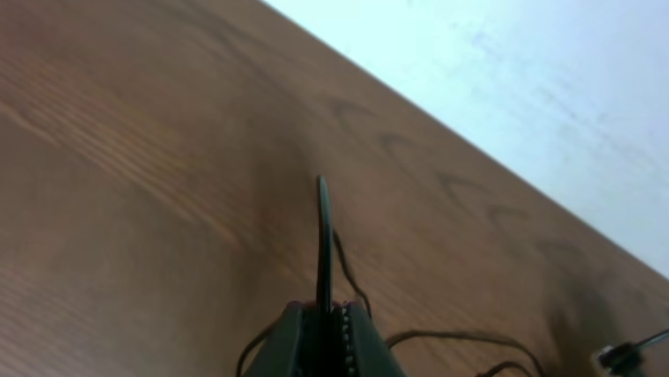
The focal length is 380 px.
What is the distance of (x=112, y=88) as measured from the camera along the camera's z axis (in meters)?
0.422

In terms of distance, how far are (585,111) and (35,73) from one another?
682 mm

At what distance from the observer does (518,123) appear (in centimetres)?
57.7

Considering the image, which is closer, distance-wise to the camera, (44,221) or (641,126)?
(44,221)

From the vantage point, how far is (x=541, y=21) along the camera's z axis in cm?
45.9

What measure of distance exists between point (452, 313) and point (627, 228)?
410mm

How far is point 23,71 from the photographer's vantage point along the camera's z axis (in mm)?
389

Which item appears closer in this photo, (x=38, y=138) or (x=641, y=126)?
(x=38, y=138)

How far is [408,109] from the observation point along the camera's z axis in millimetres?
608

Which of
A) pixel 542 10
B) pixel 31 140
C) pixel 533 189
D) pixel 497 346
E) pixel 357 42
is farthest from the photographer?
pixel 533 189

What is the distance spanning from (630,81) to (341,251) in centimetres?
42.0

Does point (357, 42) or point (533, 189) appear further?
point (533, 189)

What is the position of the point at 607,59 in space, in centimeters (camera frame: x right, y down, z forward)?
(33.4, -15.8, 46.4)

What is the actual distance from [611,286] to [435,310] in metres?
0.378

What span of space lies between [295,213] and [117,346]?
22.2cm

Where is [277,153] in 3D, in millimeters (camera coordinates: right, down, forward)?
(-72, -45, 477)

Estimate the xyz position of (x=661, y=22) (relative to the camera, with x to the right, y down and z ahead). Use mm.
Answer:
(359, -182, 419)

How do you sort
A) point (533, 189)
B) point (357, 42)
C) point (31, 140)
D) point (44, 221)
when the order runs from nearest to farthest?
point (44, 221) → point (31, 140) → point (357, 42) → point (533, 189)

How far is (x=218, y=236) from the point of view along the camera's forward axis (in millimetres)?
405

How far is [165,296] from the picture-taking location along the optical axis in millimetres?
360

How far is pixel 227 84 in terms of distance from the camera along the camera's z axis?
1.596 ft

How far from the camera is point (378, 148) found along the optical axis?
0.547 m

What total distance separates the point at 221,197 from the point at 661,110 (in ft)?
1.852
